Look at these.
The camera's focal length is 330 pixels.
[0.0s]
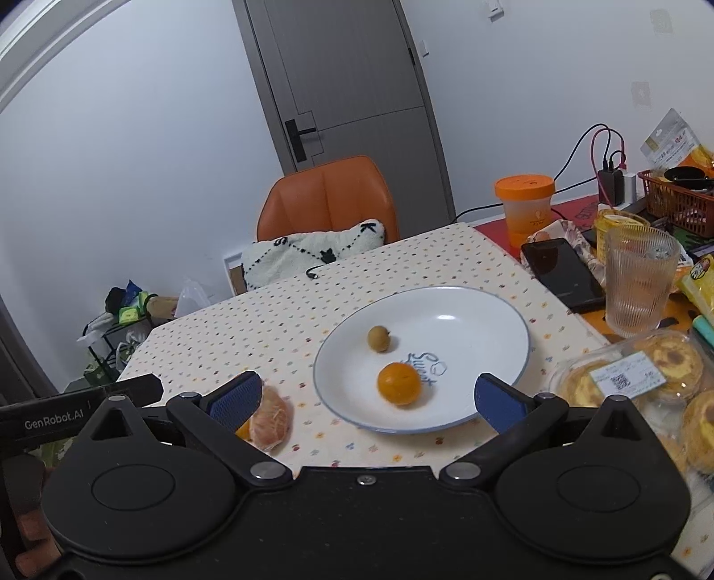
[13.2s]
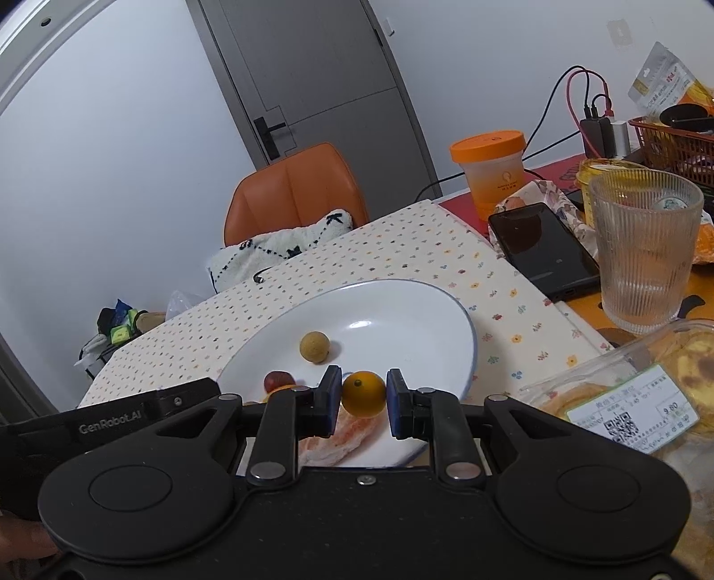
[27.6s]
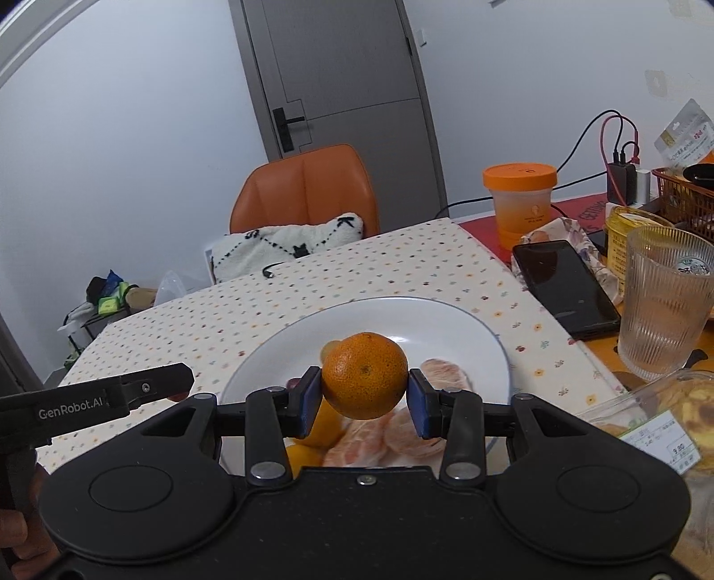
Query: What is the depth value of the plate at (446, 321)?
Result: 0.266 metres
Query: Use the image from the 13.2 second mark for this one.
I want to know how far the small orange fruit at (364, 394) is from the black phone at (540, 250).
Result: 0.246 metres
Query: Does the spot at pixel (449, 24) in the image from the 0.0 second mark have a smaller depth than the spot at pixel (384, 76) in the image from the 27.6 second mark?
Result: yep
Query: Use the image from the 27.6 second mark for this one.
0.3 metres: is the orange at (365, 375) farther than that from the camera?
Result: nope
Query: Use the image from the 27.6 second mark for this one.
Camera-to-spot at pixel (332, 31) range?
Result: 1.315 metres
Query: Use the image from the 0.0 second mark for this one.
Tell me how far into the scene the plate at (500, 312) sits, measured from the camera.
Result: 0.327 metres
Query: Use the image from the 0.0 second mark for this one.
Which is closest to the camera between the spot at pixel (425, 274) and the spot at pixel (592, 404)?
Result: the spot at pixel (592, 404)
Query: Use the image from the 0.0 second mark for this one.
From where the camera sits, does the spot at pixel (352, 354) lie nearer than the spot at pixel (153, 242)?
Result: yep
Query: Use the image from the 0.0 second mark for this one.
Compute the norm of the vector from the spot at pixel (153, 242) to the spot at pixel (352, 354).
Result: 1.861 metres
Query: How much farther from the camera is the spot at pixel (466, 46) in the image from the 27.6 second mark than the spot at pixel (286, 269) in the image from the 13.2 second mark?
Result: 0.454 metres
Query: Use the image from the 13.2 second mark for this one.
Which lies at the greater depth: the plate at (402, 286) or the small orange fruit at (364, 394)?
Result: the plate
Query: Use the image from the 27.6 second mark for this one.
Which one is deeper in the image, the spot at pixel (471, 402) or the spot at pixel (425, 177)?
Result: the spot at pixel (425, 177)
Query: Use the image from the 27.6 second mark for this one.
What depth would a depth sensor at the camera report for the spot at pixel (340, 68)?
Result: 1.416 metres
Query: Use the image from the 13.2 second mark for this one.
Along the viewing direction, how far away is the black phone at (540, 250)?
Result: 0.287 metres
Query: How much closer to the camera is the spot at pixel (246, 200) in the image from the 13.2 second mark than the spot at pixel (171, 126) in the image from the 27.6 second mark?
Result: 0.386 metres
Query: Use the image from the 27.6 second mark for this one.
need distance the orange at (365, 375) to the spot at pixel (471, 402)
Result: 0.051 metres
